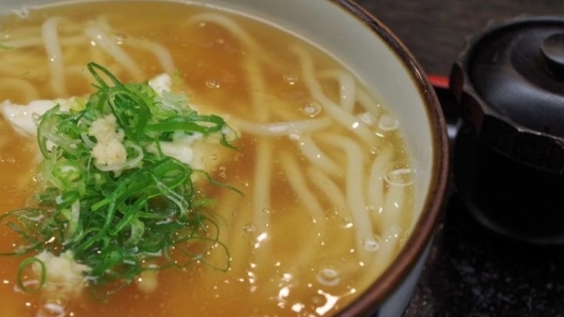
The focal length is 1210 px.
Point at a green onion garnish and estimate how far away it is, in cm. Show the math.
Location: (115, 188)
Opposite edges: (19, 283), (195, 111)
Span in pixels = √((195 - 19)² + (283 - 111)²) = 246 px
Physical span ≈ 6.6 cm
Depth = focal length × physical span / span in pixels = 1210 × 6.6 / 246 = 32.5 cm
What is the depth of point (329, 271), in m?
0.319
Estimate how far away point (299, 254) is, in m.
0.323
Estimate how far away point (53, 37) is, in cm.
39.7
